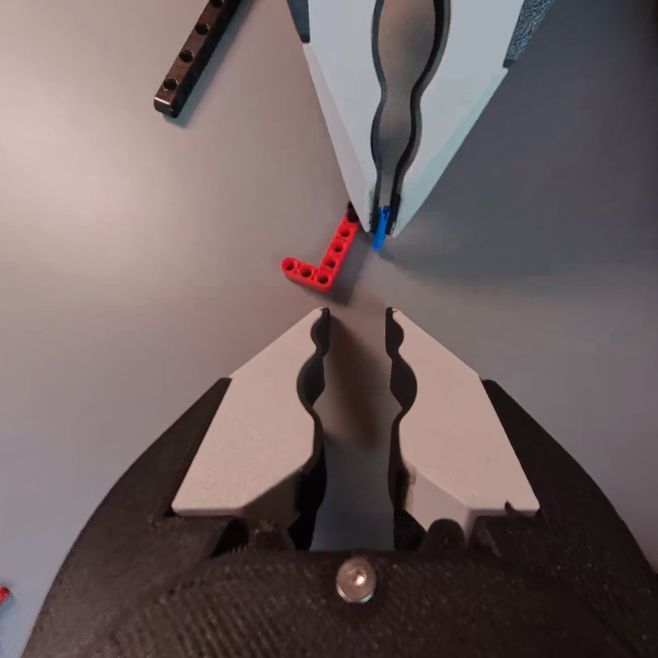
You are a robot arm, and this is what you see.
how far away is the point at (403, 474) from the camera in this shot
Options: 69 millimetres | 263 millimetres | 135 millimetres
69 millimetres
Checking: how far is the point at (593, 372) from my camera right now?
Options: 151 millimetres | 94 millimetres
151 millimetres
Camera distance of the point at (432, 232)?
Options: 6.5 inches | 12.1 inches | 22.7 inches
6.5 inches
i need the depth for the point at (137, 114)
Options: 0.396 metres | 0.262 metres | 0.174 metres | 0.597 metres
0.174 metres
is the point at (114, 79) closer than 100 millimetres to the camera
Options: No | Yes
No
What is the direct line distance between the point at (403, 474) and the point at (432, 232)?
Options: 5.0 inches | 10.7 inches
5.0 inches
